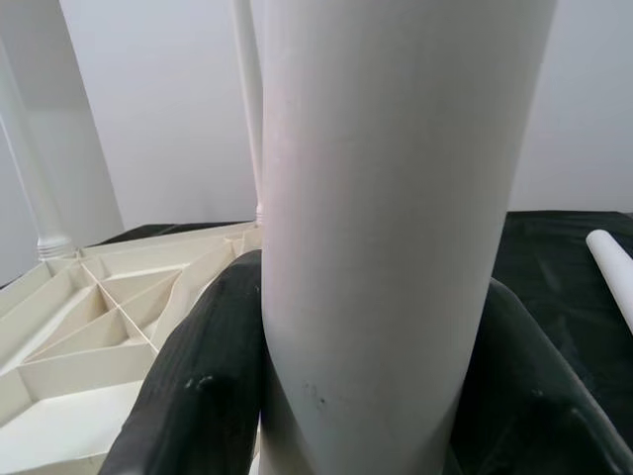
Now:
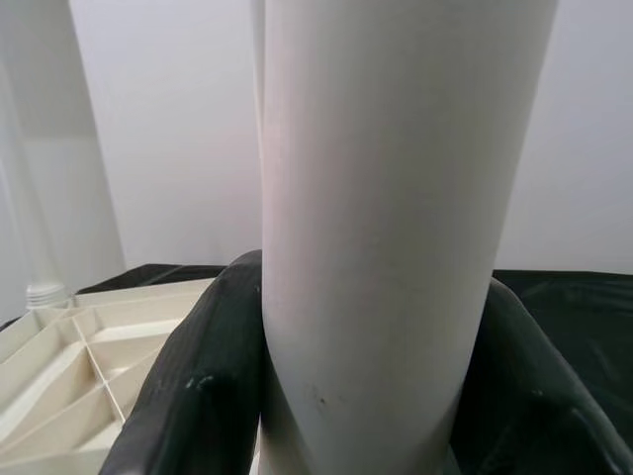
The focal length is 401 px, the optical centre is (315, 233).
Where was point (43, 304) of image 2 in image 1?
[53, 255]
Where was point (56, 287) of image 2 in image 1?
[64, 240]
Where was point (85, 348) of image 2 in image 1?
[97, 285]
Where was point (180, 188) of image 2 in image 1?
[171, 151]
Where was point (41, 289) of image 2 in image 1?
[49, 242]
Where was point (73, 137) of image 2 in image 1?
[63, 105]
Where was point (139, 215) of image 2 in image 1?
[133, 179]
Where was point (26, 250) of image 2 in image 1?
[34, 206]
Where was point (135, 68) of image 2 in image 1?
[119, 35]
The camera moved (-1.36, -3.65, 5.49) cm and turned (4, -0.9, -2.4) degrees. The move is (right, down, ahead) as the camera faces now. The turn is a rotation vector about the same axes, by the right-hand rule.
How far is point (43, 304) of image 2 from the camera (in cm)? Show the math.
Same point in image 1: (53, 255)
Lens distortion: small
With the camera's turn undone = (53, 255) rotated by (-4, 0.9, 2.4) degrees = (59, 272)
Shift in y = 272 - 304 = -32 px
Pixels from centre = 272 - 233 = 39 px
Depth = (focal length * move down - pixels from centre * move ahead) / shift = (401 * (-3.65) - 39 * 5.49) / (-32) = (-1463.65 - 214.11) / (-32) = -1677.76 / (-32) = 52.4 cm
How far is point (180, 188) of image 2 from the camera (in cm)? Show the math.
Same point in image 1: (171, 151)
Lens distortion: small
With the camera's turn undone = (171, 151) rotated by (-4, 0.9, 2.4) degrees = (183, 174)
Shift in y = 174 - 188 = -14 px
Pixels from centre = 174 - 233 = -59 px
Depth = (focal length * move down - pixels from centre * move ahead) / shift = (401 * (-3.65) - (-59) * 5.49) / (-14) = (-1463.65 - (-323.91)) / (-14) = -1139.74 / (-14) = 81.4 cm
